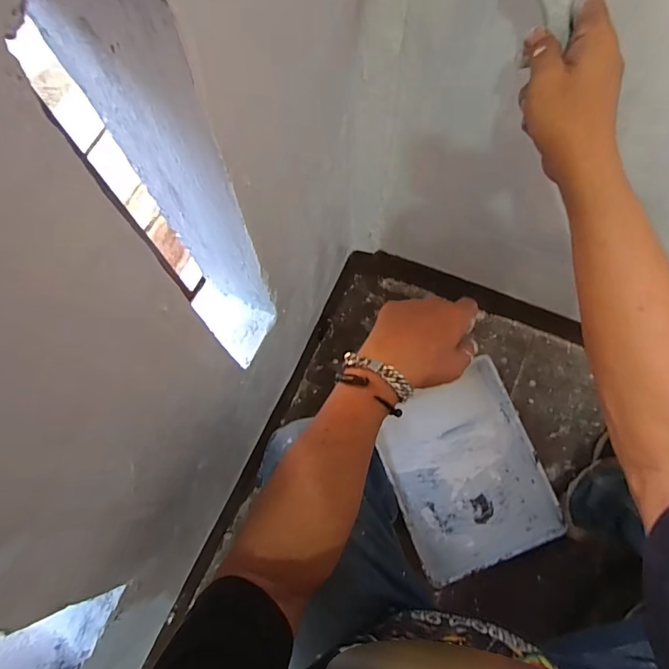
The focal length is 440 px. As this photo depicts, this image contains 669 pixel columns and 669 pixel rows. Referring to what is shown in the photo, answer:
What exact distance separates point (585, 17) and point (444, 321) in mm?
246

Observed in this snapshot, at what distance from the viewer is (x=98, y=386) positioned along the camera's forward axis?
1.028ft

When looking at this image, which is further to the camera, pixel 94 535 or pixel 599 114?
pixel 94 535

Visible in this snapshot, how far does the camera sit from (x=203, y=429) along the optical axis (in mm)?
550

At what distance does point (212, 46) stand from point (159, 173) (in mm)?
164

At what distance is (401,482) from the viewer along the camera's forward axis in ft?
2.86

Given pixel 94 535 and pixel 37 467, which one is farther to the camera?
pixel 94 535

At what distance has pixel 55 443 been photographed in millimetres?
293

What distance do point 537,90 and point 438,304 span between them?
18.2cm

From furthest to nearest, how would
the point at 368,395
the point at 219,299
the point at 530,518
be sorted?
the point at 530,518 > the point at 219,299 > the point at 368,395

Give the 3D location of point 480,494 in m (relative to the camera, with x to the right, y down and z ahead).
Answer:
(0.287, 0.314, 0.866)

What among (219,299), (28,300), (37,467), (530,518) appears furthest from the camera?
(530,518)

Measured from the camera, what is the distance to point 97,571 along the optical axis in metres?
0.43

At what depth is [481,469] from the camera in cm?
88.4

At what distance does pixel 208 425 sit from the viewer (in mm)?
563

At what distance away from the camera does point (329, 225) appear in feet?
2.42

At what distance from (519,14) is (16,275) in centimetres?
51.6

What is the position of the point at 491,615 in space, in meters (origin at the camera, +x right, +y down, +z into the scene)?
(0.287, 0.515, 0.808)

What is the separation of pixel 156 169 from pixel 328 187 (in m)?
0.30

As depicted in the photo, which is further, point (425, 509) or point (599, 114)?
point (425, 509)

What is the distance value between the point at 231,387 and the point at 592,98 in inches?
19.05

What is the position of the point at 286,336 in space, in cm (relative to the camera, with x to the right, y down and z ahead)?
(-8.1, 0.3, 73.5)

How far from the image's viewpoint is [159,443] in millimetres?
451
